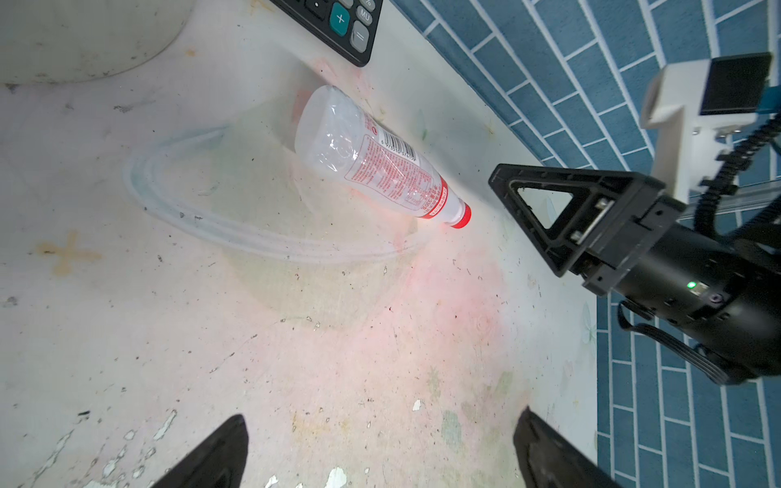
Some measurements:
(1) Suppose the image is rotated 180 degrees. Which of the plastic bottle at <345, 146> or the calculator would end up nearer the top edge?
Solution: The plastic bottle
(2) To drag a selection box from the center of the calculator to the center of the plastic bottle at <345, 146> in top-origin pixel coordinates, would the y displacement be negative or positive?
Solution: Positive
